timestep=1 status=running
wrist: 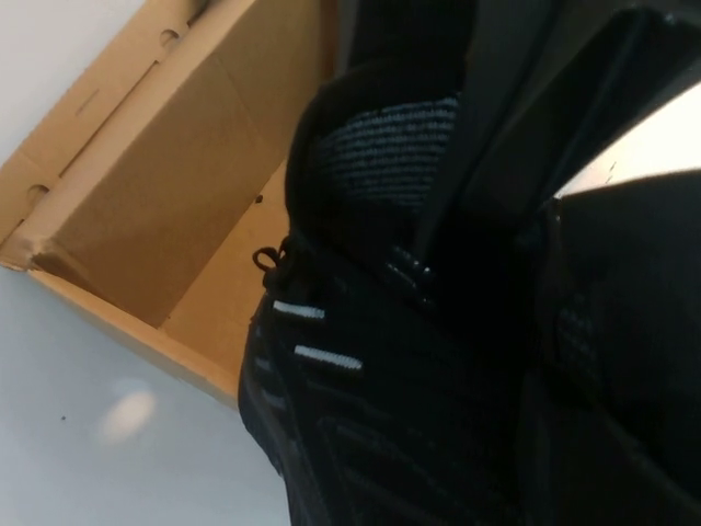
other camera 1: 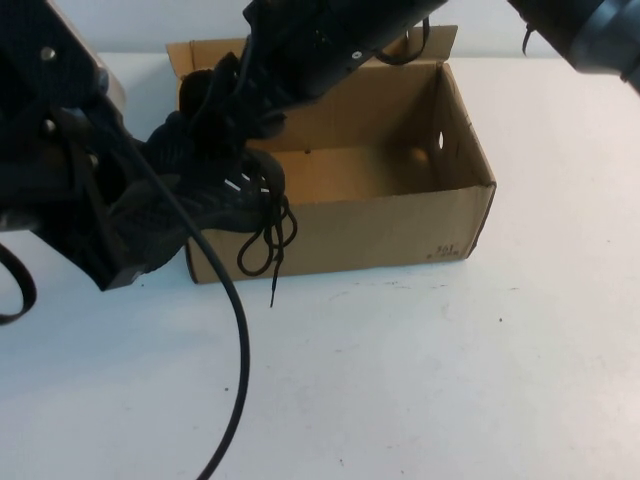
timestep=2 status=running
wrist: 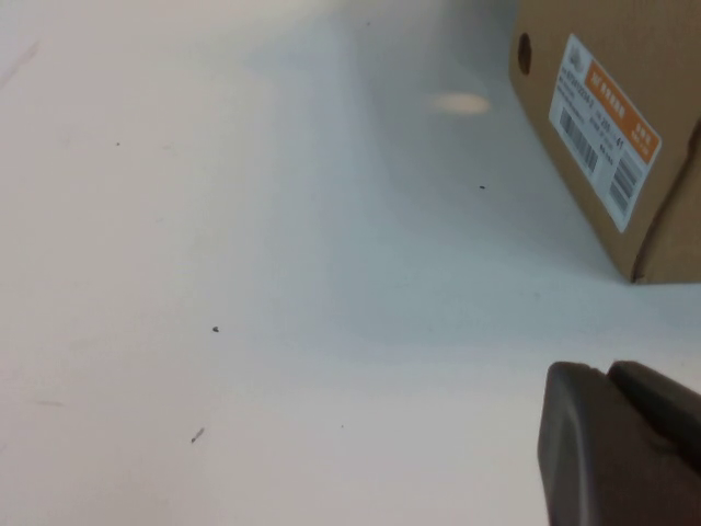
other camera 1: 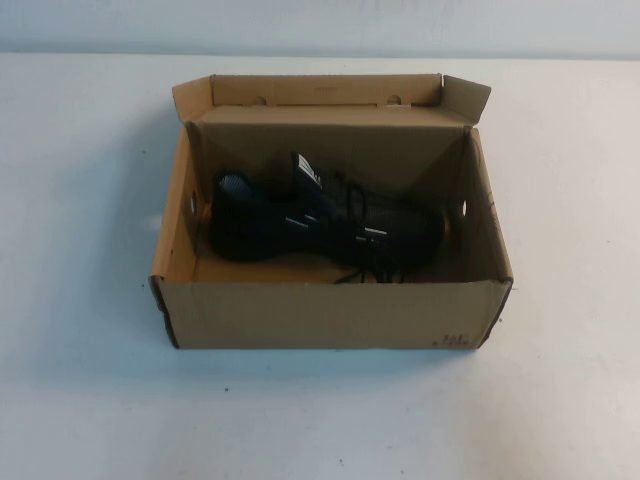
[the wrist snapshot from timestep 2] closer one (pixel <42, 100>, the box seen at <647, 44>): The box seen at <647, 44>.
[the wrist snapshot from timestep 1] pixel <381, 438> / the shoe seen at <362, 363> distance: 2.0 centimeters.
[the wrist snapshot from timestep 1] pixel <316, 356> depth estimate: 16.7 centimeters.
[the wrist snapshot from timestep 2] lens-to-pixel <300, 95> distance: 42.6 centimeters.
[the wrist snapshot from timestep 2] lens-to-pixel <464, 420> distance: 25.0 centimeters.
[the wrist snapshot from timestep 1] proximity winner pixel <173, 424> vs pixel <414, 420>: Pixel <414, 420>.
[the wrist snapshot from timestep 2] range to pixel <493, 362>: 27.1 centimeters.
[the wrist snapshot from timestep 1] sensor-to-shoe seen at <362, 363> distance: 15.7 centimeters.
